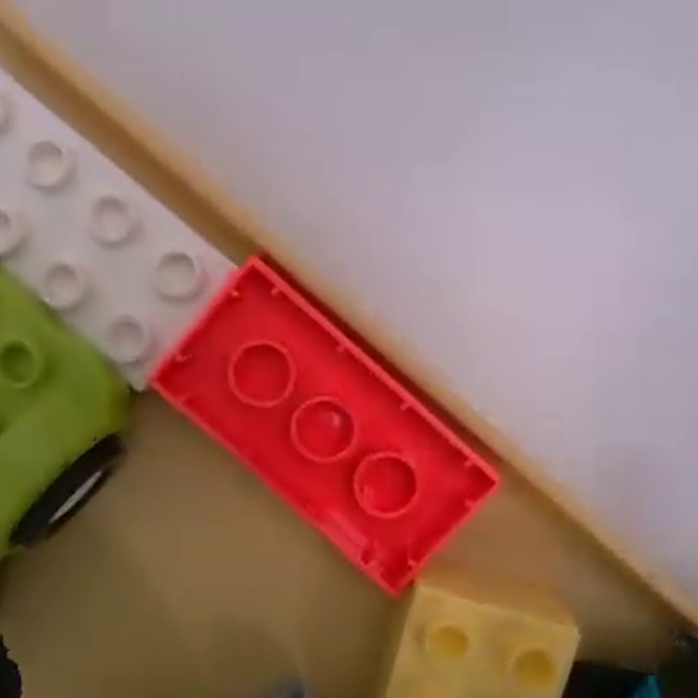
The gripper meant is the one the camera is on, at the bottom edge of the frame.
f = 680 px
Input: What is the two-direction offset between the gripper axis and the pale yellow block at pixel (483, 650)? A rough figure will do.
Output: You'd move 3 cm to the right and 2 cm down.
